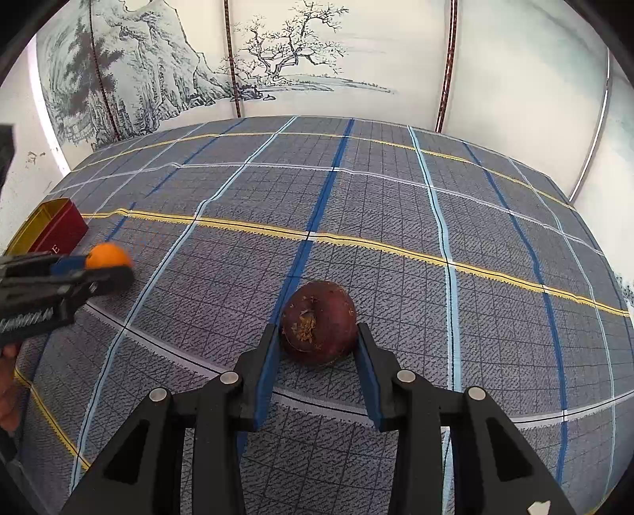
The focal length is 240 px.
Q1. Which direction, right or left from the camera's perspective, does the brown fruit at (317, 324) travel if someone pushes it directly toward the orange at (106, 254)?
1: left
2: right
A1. 1

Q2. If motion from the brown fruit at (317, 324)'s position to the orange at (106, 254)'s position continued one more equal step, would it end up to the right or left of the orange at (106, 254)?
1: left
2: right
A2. 1

